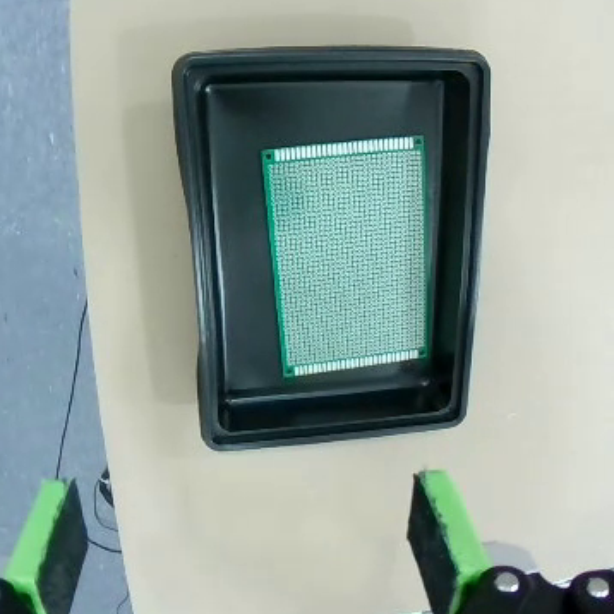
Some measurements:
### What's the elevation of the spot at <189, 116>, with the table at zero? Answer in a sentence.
Measured up from the table, the spot at <189, 116> is at 3.3 cm.

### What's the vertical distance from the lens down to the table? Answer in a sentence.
The lens's height over the table is 29.1 cm.

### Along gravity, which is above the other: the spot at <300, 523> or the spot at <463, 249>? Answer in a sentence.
The one that's higher is the spot at <463, 249>.

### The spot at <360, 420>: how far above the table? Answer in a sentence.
The spot at <360, 420> is 2.7 cm above the table.

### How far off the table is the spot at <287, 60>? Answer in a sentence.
The spot at <287, 60> is 3.3 cm above the table.

